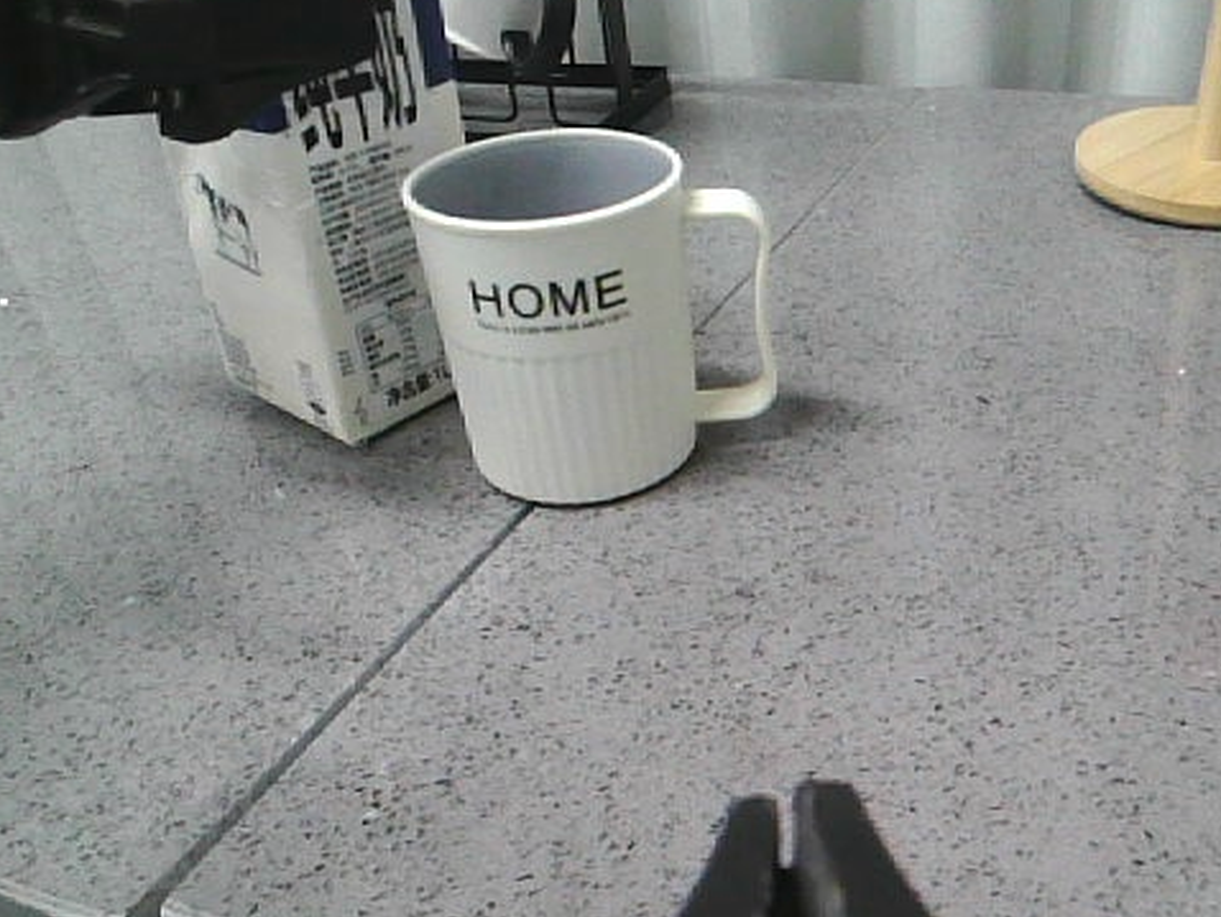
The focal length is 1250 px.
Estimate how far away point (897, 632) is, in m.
0.35
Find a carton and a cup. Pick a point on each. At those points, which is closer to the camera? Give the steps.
Carton: pixel (300, 231), depth ≈ 39.0 cm
Cup: pixel (550, 231), depth ≈ 34.5 cm
Comparison: 34.5 < 39.0
Closer: cup
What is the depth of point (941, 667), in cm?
33.3
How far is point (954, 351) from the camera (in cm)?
47.7
